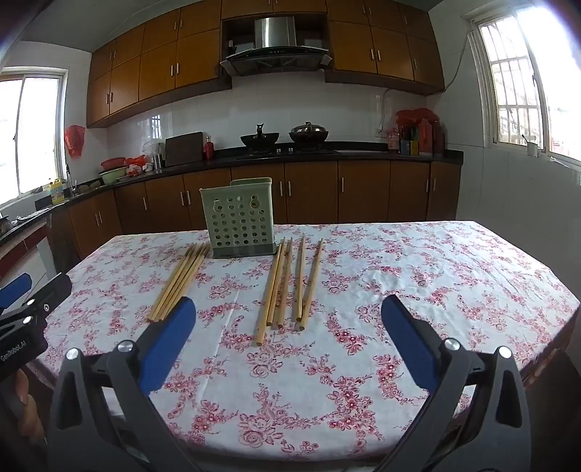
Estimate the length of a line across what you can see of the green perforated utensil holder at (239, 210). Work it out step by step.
Physical size: about 12.8 cm
Edge pixels: (206, 220), (272, 215)
Size in pixels = sqrt((272 - 206)^2 + (220 - 215)^2) = 66 px
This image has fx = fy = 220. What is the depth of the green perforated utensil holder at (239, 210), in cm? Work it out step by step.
Distance from the camera = focal length * physical size / size in pixels = 220 * 12.8 / 66 = 42.7 cm
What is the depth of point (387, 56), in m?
1.301
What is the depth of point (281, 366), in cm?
20.6
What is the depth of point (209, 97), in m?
1.763
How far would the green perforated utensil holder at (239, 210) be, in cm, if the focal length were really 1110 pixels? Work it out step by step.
Distance from the camera = focal length * physical size / size in pixels = 1110 * 12.8 / 66 = 215.3 cm
